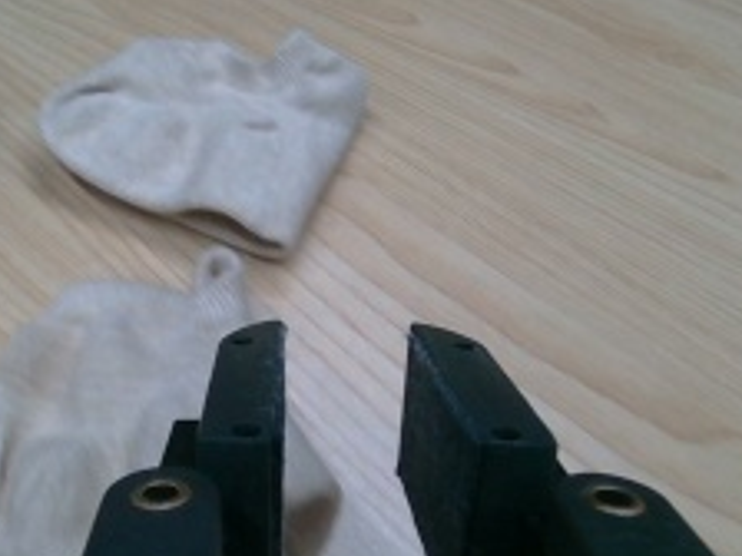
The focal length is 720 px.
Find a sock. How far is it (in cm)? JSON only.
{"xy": [203, 130], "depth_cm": 21.7}
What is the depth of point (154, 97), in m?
0.224
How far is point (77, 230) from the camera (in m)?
0.215
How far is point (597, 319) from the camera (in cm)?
20.1
